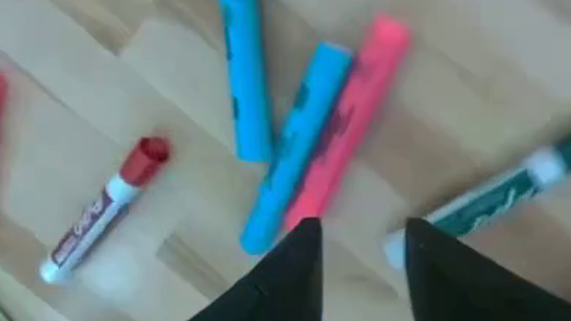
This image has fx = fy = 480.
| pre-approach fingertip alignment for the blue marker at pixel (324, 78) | 0.8 cm left, 1.0 cm up. |
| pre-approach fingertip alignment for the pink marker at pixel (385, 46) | 1.9 cm right, 2.5 cm up. |
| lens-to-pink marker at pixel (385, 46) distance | 21.3 cm. |
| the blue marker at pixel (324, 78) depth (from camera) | 22.0 cm. |
